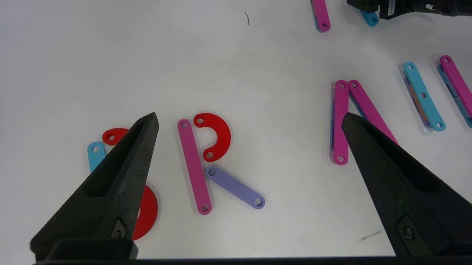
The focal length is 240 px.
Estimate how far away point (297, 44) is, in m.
0.39
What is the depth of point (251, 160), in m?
0.33
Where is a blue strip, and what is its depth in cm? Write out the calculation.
Position in the image: (438, 124)
Endpoints: (406, 63), (440, 131)
Apparent size = √((440 − 406)² + (131 − 63)²) = 76 px
Actual size ≈ 11.8 cm
Depth = focal length × actual size ÷ apparent size = 240 × 11.8 ÷ 76 = 37.3 cm
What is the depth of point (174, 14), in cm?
38.8
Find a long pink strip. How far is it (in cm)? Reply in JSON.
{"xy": [341, 90], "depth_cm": 35.6}
